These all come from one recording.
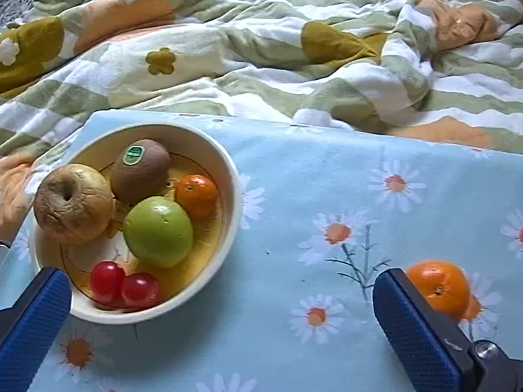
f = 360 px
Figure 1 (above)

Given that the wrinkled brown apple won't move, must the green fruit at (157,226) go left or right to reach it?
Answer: Left.
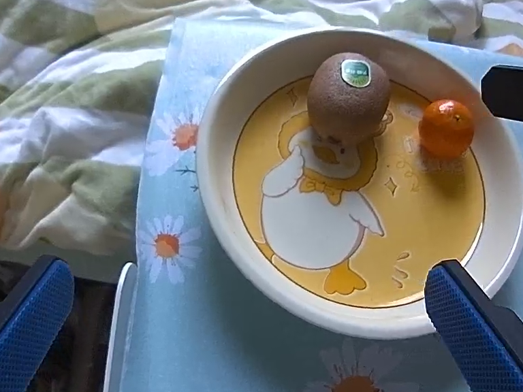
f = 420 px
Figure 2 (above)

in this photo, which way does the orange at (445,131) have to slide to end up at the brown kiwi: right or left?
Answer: Left.
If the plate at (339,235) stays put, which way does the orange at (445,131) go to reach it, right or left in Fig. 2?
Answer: Left.
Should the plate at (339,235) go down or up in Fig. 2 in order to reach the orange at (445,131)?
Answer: Up.
